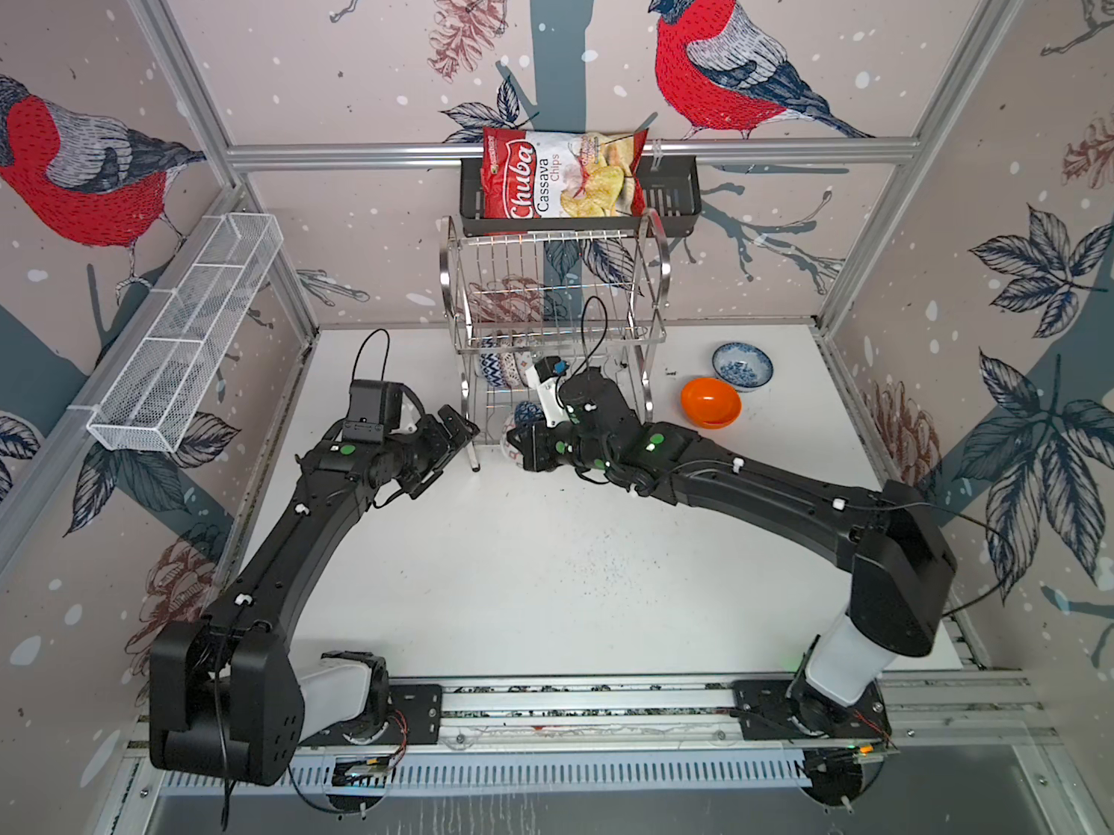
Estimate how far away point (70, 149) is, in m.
0.675
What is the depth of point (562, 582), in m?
0.869
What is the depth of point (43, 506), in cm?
57.5
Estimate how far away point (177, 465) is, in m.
0.851
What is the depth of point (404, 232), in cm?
111.4
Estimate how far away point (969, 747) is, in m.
0.747
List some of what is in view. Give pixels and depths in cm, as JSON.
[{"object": "blue floral small bowl", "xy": [745, 365], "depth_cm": 114.5}, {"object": "aluminium frame corner post", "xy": [164, 25], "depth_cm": 79.5}, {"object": "aluminium base rail", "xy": [497, 737], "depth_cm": 72.9}, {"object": "red cassava chips bag", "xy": [526, 175], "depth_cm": 90.8}, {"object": "aluminium horizontal frame bar", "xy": [657, 149], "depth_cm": 93.7}]
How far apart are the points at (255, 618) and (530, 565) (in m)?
0.524
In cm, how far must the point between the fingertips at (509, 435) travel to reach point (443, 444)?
10.6
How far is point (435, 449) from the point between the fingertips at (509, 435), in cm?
11.4
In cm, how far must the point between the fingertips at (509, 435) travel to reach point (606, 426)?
22.1
